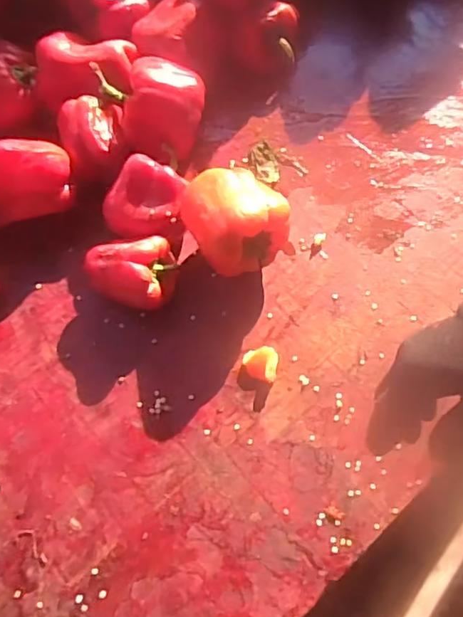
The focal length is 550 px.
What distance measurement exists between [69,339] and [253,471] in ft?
0.668

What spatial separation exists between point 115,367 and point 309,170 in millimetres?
274

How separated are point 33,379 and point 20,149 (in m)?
0.204

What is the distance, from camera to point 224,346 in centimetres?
50.6

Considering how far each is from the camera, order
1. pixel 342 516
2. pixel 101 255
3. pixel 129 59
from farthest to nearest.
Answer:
pixel 129 59
pixel 101 255
pixel 342 516

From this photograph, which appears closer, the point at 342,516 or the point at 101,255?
the point at 342,516

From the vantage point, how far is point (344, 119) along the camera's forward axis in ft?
1.903

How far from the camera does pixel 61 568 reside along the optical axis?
454 millimetres

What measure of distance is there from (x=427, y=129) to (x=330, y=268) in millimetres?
200

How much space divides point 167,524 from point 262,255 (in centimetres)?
23.6

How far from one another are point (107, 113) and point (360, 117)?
0.263 metres

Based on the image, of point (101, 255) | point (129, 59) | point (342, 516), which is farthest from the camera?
point (129, 59)

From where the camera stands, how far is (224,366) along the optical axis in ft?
1.639

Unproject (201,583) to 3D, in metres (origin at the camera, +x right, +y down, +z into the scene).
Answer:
(-0.019, 0.211, 0.440)

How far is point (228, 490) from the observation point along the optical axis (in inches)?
18.18

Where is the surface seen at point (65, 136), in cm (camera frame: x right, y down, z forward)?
(-15.1, -16.3, 52.8)

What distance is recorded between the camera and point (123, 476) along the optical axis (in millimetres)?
473

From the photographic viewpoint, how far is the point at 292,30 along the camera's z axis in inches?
22.71

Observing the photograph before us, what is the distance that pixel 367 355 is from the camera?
1.600 ft

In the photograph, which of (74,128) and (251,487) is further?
(74,128)

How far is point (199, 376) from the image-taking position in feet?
1.634

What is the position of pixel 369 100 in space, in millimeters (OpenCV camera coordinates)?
(156, -231, 586)

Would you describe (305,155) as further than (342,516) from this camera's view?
Yes
